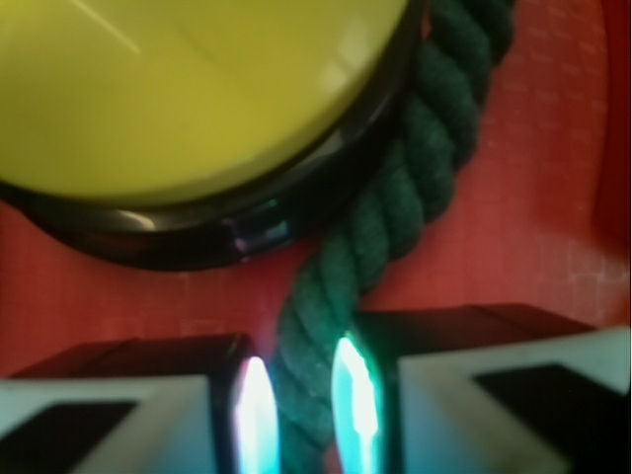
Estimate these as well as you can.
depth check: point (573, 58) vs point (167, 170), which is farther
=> Point (573, 58), it's more distant.
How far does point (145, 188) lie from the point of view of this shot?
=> 1.4 inches.
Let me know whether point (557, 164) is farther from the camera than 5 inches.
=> Nope.
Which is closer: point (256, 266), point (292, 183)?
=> That would be point (292, 183).
